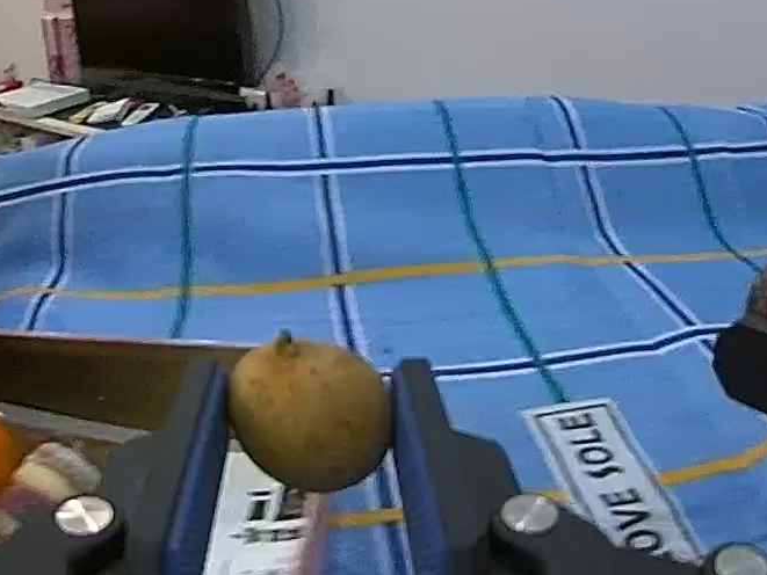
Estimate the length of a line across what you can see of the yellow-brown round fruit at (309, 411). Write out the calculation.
Physical size ~ 2.5 cm
Edge pixels: (288, 484), (329, 345)
Size in the image = sqrt((329 - 288)**2 + (484 - 345)**2) = 145 px
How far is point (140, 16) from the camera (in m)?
2.025
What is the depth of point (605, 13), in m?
1.351
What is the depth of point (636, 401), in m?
0.256
